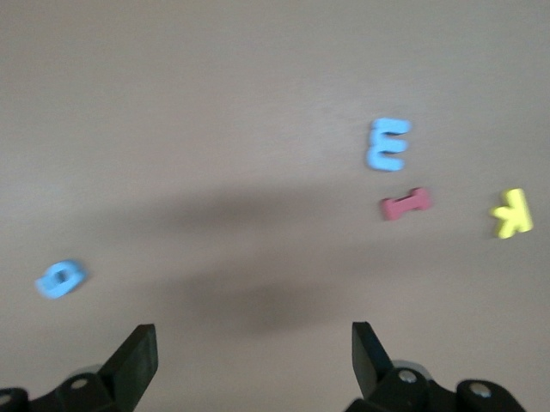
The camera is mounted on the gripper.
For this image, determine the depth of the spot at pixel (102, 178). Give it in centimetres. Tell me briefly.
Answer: It's about 26.3 centimetres away.
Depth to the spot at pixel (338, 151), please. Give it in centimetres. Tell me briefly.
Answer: The camera is 25.2 centimetres from the spot at pixel (338, 151).
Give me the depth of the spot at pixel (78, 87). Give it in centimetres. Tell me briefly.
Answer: Close to 25.4 centimetres.
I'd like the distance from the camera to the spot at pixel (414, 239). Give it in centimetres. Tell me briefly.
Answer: The depth is 25.8 centimetres.
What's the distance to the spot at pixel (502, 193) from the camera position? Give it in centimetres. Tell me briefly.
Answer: The depth is 25.1 centimetres.
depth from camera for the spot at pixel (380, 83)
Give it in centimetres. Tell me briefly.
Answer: About 24.4 centimetres.
